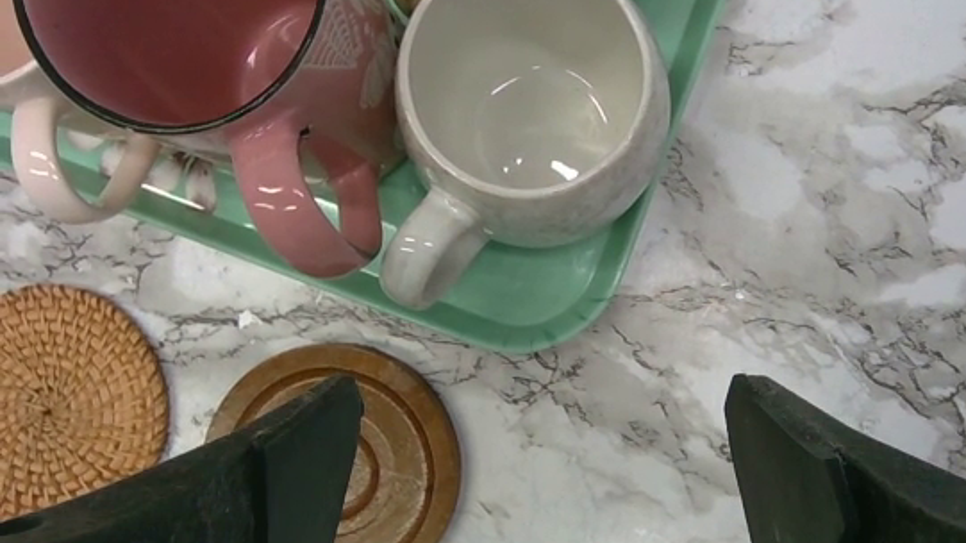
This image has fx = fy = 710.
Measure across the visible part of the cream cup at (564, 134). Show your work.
Actual size ≈ 8.4 cm
Endpoints: (399, 122), (664, 142)
Size in the image = sqrt((664 - 399)^2 + (142 - 122)^2) = 266 px
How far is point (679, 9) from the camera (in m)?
0.298
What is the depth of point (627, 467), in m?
0.301
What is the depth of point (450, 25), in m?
0.230
